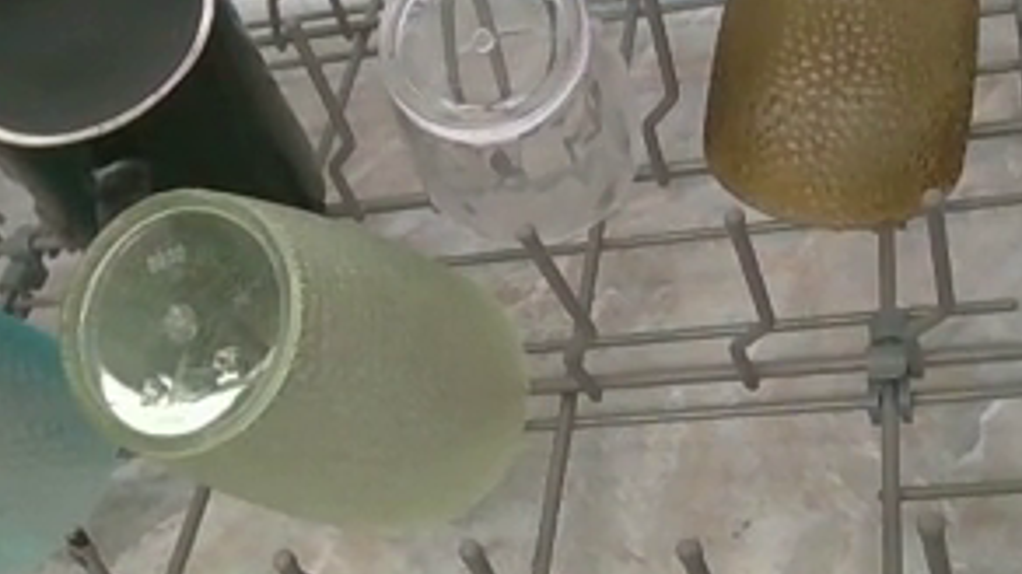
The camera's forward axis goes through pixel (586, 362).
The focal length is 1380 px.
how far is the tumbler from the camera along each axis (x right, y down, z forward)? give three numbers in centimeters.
(6.3, -8.0, 33.0)
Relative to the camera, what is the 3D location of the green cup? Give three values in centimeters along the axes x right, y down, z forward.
(-5.8, 0.0, 28.8)
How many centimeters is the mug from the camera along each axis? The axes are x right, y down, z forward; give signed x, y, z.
(-12.9, -8.6, 37.5)
